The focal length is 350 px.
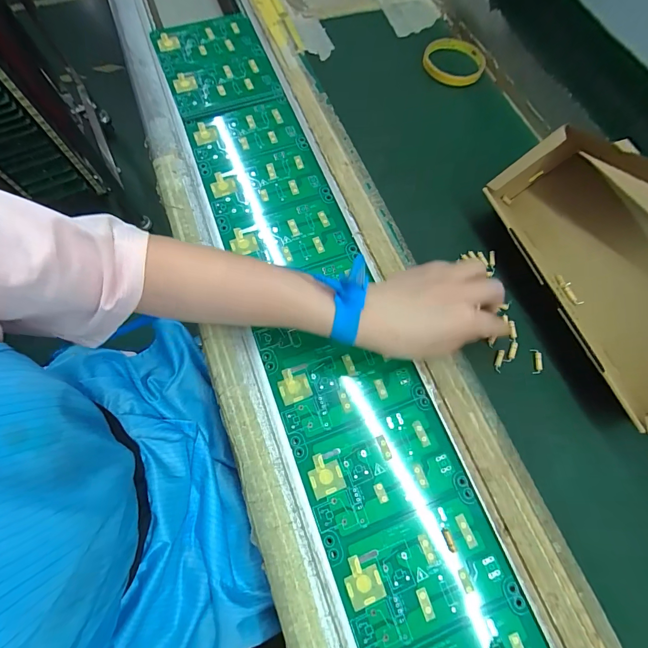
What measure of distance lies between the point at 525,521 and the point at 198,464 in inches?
13.52

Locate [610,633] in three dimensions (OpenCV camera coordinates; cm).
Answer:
(21.6, 23.4, 26.4)

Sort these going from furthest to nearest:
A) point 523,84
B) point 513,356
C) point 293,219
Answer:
point 523,84
point 293,219
point 513,356

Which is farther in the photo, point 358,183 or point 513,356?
point 358,183

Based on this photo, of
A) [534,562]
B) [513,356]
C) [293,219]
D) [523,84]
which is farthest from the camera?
[523,84]

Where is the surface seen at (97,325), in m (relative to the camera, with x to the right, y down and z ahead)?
(-0.190, 0.001, 0.293)

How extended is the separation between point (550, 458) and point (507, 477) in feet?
0.155

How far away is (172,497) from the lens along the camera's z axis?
1.251ft

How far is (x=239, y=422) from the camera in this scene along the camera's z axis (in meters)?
0.312

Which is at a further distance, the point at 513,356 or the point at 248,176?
the point at 248,176

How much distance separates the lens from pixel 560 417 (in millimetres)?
323

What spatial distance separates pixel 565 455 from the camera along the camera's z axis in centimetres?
31.2

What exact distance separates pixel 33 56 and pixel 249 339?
1.437m

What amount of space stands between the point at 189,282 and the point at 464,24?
1.787 ft

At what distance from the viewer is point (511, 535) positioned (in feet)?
0.950

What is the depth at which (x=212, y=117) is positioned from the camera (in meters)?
0.456

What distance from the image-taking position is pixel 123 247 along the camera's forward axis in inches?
10.90

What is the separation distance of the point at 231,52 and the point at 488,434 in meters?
0.594

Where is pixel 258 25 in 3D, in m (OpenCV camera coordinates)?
(-0.102, -0.464, 0.542)

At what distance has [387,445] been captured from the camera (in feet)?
1.048

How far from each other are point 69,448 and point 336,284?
0.699ft

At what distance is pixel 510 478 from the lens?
0.300m

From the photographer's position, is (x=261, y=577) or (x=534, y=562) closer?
(x=534, y=562)
